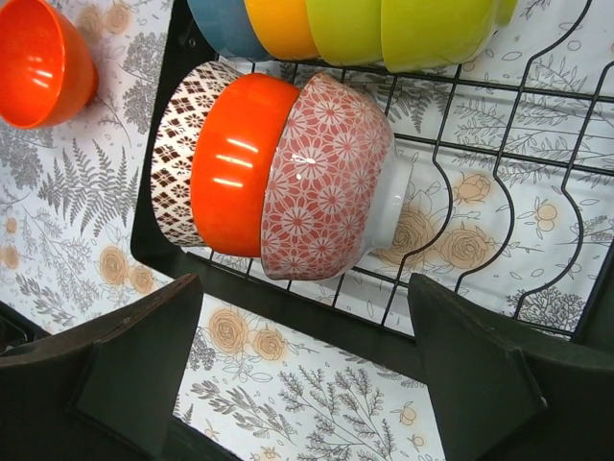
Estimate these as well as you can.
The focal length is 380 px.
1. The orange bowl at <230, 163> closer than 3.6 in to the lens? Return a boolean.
false
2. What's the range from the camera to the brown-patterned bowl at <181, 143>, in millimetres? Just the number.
186
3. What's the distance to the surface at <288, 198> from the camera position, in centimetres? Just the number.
16.2
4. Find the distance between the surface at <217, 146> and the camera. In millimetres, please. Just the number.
182
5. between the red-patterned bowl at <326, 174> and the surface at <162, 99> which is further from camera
surface at <162, 99>
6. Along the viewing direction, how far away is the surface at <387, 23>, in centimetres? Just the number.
16.5
